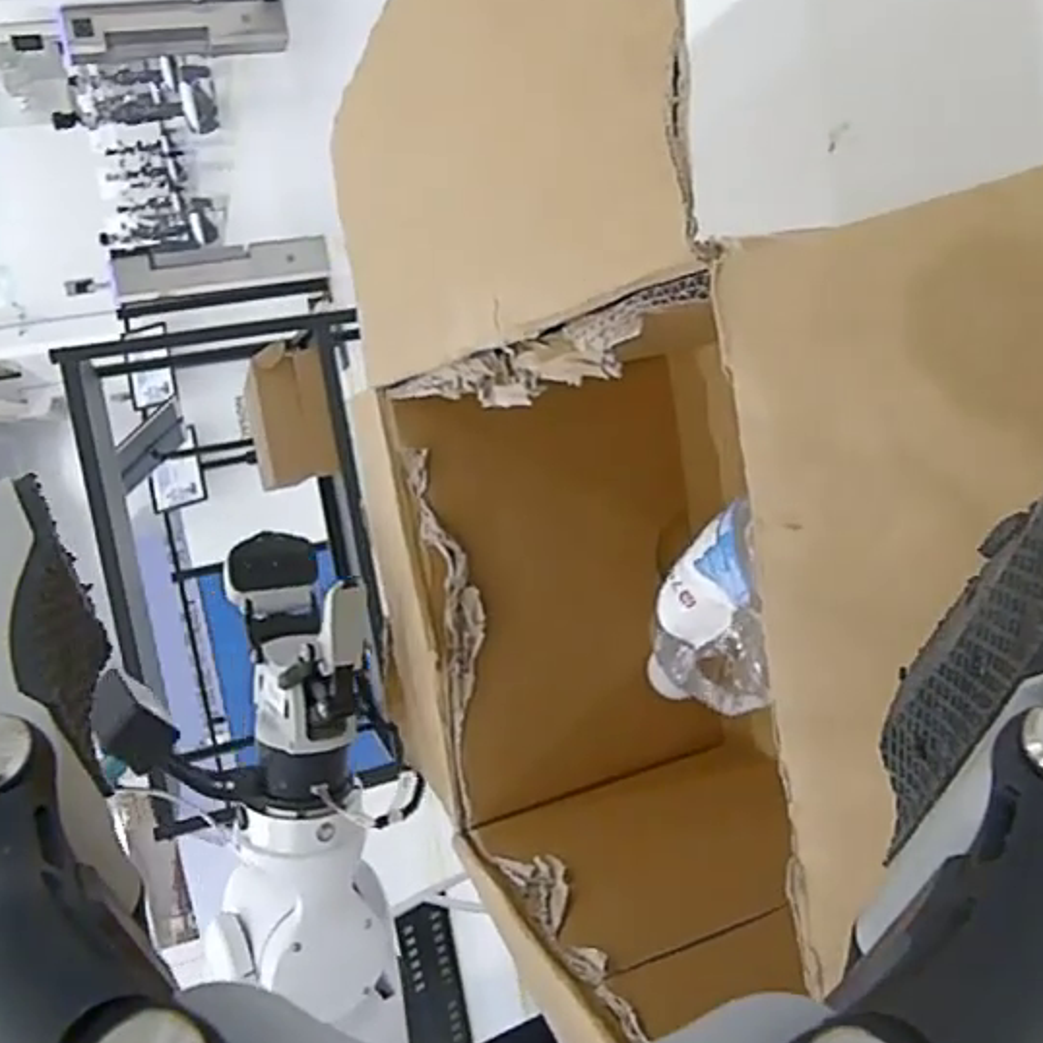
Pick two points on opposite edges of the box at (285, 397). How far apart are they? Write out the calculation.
True span ≈ 21.4 cm
Edge pixels: (280, 348), (296, 481)
Span in pixels = √((296 - 280)² + (481 - 348)²) = 134 px
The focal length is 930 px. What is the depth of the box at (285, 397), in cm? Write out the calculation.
Depth = focal length × true span / span in pixels = 930 × 21.4 / 134 = 148.5 cm
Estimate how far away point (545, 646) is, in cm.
46.7
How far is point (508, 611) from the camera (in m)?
0.46
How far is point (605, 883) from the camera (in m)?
0.40
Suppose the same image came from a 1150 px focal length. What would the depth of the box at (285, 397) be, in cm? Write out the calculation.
Depth = focal length × true span / span in pixels = 1150 × 21.4 / 134 = 183.7 cm
